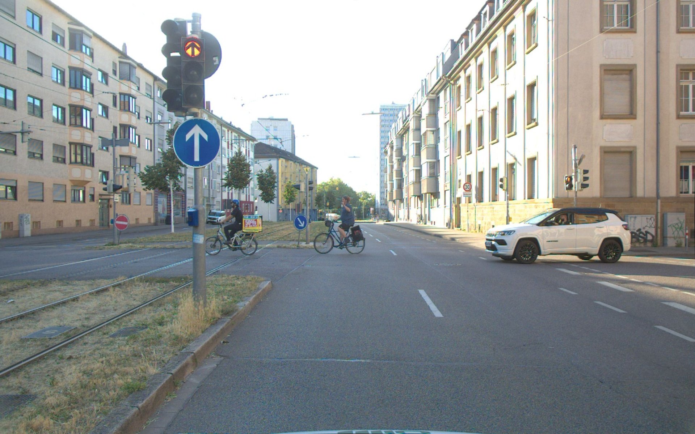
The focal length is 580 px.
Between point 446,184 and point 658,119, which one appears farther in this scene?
point 446,184

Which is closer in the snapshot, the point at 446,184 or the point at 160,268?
the point at 160,268

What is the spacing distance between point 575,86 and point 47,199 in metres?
35.3

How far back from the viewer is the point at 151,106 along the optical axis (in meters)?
63.3

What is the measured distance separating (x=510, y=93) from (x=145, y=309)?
88.0 ft

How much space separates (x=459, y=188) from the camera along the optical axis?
145 ft

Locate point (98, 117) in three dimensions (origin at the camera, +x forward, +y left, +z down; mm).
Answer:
(49714, 21682, -7808)

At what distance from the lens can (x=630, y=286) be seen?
12.3 meters

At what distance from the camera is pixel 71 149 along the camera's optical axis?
147ft

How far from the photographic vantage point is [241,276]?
1263 cm

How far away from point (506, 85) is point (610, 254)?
54.1 ft

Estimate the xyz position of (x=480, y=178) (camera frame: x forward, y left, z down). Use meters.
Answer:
(38.44, -8.37, -2.23)

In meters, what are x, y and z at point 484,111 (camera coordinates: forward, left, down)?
(36.59, -8.24, -6.11)

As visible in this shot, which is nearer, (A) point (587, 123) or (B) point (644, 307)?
(B) point (644, 307)

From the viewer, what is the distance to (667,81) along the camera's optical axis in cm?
2519

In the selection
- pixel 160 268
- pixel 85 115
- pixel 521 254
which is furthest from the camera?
pixel 85 115

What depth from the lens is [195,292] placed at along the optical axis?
32.9 ft

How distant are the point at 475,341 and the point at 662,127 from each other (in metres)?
22.4

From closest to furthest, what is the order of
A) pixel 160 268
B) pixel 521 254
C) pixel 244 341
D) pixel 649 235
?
pixel 244 341, pixel 160 268, pixel 521 254, pixel 649 235

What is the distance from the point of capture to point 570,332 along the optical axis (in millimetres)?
7600

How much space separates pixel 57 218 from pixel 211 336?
41236 mm

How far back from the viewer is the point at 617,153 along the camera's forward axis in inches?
1003

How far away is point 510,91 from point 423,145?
25329 mm
